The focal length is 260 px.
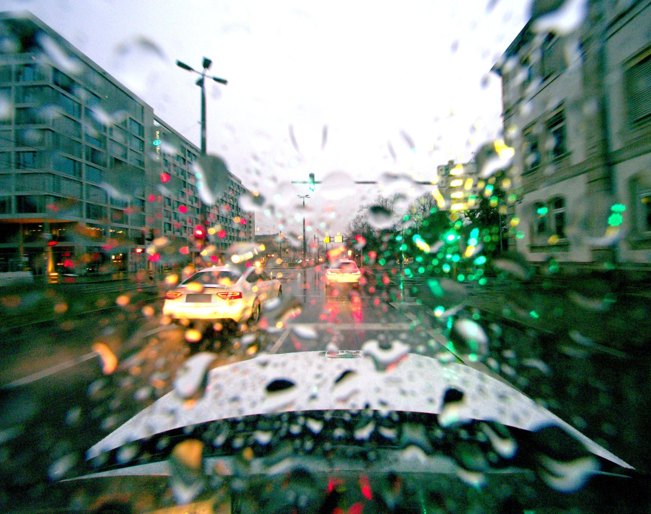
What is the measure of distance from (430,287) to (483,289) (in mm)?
2325

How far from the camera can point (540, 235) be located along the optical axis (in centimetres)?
1219

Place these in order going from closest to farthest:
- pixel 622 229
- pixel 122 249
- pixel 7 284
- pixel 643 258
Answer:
pixel 643 258, pixel 622 229, pixel 7 284, pixel 122 249

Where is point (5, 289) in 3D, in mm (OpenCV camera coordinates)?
(-18905, 1878, 16097)

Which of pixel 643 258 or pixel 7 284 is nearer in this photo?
pixel 643 258

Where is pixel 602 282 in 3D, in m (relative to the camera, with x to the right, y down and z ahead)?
(10.02, 0.93, 8.90)

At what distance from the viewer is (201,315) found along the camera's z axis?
16.3 ft

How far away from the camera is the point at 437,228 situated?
12102 mm

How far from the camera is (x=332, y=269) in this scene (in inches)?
481

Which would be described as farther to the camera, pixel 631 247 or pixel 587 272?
pixel 587 272

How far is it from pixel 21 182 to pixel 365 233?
181 feet

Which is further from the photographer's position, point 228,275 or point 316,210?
point 316,210

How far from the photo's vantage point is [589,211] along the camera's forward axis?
9229mm

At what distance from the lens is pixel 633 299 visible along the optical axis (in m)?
6.92

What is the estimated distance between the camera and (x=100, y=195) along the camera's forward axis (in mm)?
45305

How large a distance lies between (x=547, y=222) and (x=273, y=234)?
1524 inches

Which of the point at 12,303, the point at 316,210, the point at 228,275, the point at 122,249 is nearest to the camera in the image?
the point at 228,275

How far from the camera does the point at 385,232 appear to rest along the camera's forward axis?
58875 millimetres

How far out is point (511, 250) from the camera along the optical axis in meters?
13.8

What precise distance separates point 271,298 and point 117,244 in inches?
2149

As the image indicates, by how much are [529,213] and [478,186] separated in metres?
3.39

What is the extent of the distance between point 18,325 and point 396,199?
1317 cm

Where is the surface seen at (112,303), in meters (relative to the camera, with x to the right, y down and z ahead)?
(-6.87, 1.47, 8.64)
